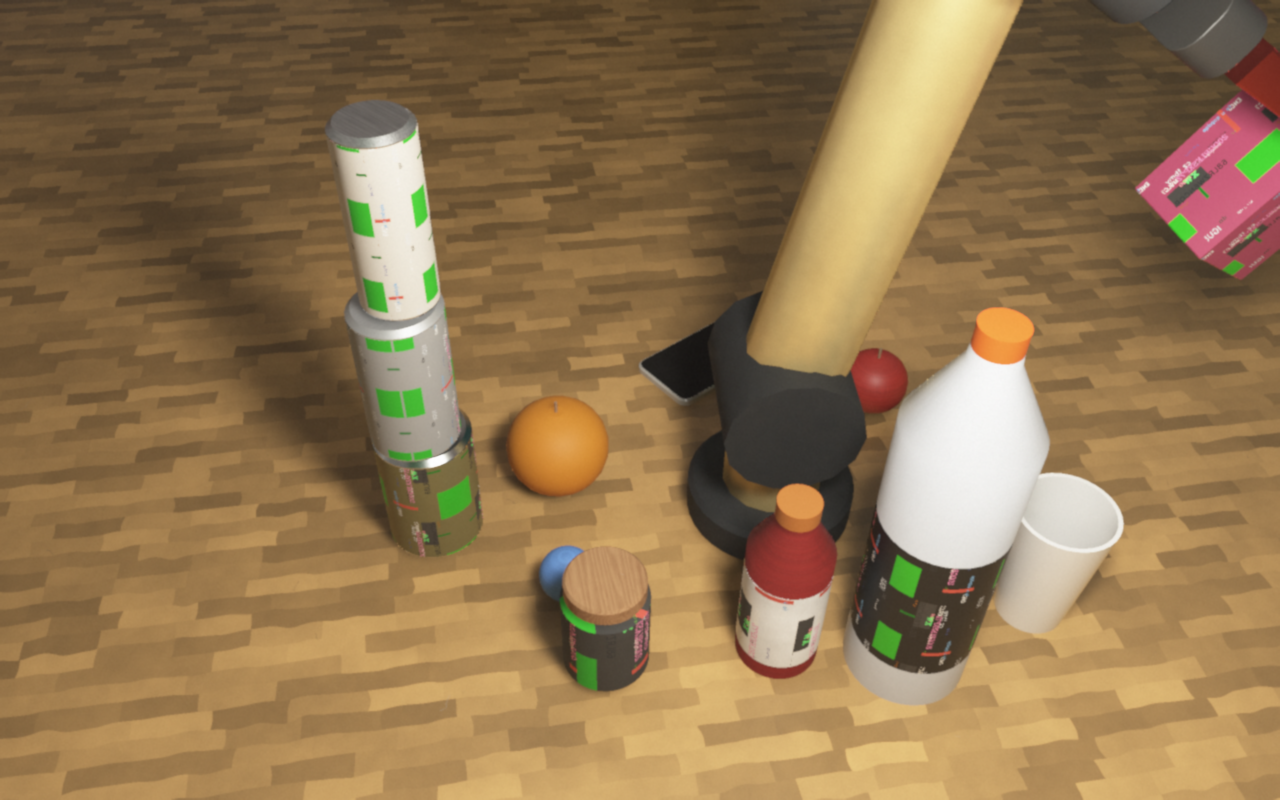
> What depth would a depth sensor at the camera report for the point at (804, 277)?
716 millimeters
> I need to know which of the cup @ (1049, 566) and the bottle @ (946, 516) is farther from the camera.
The cup
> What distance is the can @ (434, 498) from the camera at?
812 millimeters
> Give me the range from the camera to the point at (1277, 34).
1594 millimeters
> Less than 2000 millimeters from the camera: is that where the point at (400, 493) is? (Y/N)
Y
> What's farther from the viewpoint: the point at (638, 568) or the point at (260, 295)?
The point at (260, 295)
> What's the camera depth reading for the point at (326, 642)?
803 millimeters
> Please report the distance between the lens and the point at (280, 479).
921 millimeters
